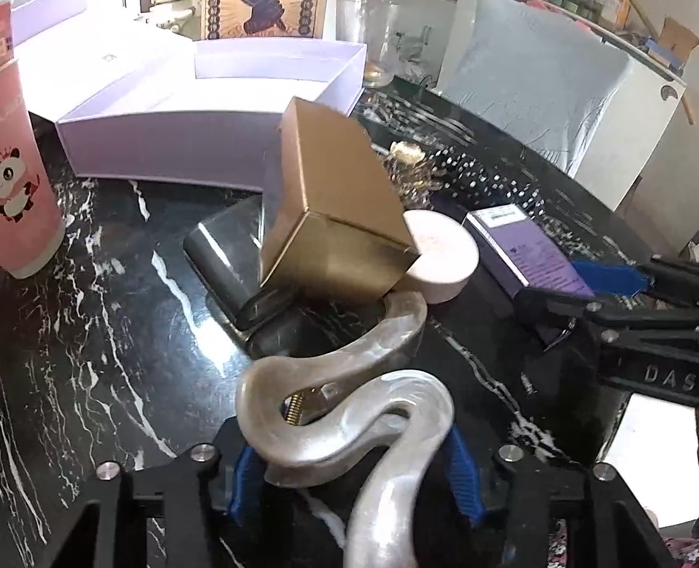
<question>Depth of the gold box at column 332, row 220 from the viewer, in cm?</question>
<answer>9.5</answer>
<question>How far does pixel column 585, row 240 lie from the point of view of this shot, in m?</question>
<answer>0.221</answer>
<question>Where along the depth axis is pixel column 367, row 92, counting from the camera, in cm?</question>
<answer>34.1</answer>
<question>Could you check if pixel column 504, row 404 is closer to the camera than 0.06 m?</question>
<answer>No.</answer>
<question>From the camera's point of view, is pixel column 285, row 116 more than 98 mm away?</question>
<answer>Yes.</answer>
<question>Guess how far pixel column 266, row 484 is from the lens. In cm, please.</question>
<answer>10.8</answer>
